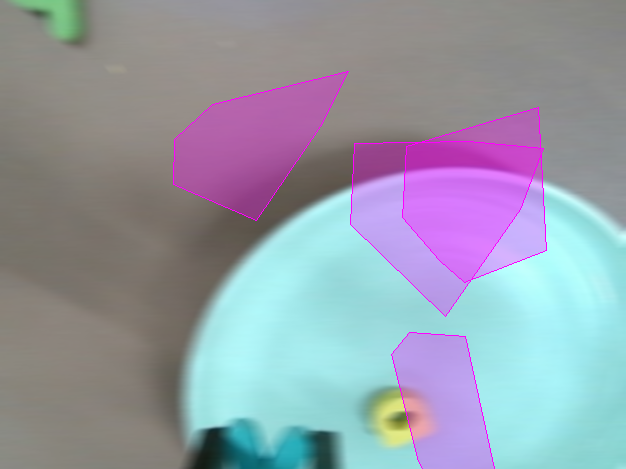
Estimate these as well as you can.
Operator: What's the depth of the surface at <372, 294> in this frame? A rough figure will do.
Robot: 229 millimeters
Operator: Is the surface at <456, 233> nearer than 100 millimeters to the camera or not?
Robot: nope
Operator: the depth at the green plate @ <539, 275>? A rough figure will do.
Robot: 230 millimeters
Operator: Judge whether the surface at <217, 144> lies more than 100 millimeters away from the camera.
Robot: yep
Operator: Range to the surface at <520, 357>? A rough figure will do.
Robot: 245 millimeters
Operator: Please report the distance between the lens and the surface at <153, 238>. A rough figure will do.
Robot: 221 millimeters
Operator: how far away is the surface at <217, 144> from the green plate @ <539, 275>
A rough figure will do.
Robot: 139 millimeters
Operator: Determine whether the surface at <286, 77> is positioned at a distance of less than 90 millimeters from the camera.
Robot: nope
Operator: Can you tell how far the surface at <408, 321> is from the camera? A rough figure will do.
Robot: 235 millimeters
